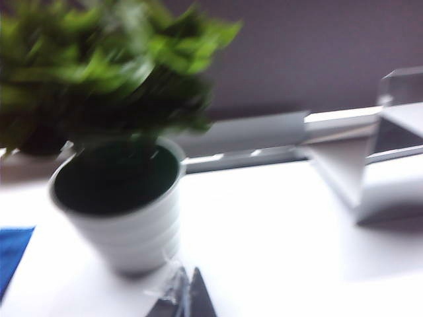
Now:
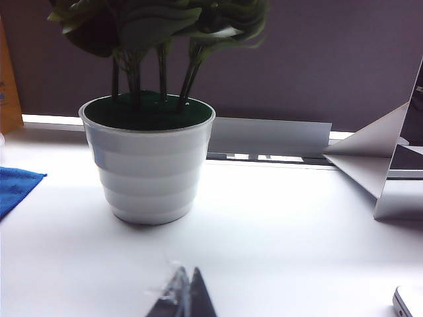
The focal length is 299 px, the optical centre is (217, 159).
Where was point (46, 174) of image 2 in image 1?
[34, 227]
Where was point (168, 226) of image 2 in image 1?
[161, 271]
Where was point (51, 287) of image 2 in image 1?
out of view
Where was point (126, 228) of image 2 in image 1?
[122, 282]
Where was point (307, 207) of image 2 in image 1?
[289, 220]
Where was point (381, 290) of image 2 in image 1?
[357, 313]
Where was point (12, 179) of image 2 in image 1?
[5, 241]
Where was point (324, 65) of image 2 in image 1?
[294, 52]
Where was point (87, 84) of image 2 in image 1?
hidden
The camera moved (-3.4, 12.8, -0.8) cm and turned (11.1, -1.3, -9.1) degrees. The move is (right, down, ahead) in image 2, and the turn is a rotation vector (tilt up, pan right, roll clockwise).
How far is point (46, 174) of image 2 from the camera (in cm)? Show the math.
In image 1: (34, 227)
Lens distortion: small
Without the rotation = (34, 227) rotated by (-11.1, 1.3, 9.1) degrees = (20, 258)
Shift in y = 258 - 174 = 84 px
Pixels from centre = 258 - 159 = 99 px
Depth = (focal length * move down - pixels from centre * move ahead) / shift = (299 * 12.8 - 99 * (-0.8)) / 84 = (3827.2 - (-79.2)) / 84 = 3906.4 / 84 = 46.5 cm
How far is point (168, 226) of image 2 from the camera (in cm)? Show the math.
In image 1: (161, 271)
Lens distortion: small
Without the rotation = (161, 271) rotated by (-11.1, 1.3, 9.1) degrees = (140, 331)
Shift in y = 331 - 226 = 105 px
Pixels from centre = 331 - 159 = 172 px
Depth = (focal length * move down - pixels from centre * move ahead) / shift = (299 * 12.8 - 172 * (-0.8)) / 105 = (3827.2 - (-137.6)) / 105 = 3964.8 / 105 = 37.8 cm
